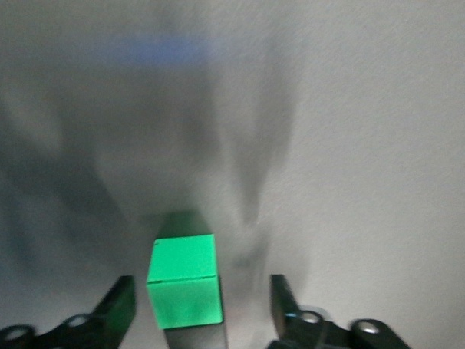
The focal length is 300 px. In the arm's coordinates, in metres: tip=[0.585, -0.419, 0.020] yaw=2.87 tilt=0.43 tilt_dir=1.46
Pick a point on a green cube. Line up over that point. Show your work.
Green cube: pixel (183, 285)
Where the gripper would land: (203, 299)
Gap right in the image ≈ -0.008 m
Gap up in the image ≈ 0.027 m
Image right, in the arm's axes = (cos(yaw), sin(yaw)) = (cos(2.87), sin(2.87)) = (-0.963, 0.268)
Image up, in the arm's axes = (-sin(yaw), cos(yaw)) = (-0.268, -0.963)
Move = gap right × image right + gap up × image up = -0.008 × (-0.963, 0.268) + 0.027 × (-0.268, -0.963) = (0.000, -0.028) m
Target = tip + move = (0.585, -0.419) + (0.000, -0.028) = (0.585, -0.447) m
Distance to move = √(0.000² + (-0.028)²) = 0.028 m
Lined up to begin with (within 0.02 m)? 0.028 ≥ 0.02, so no
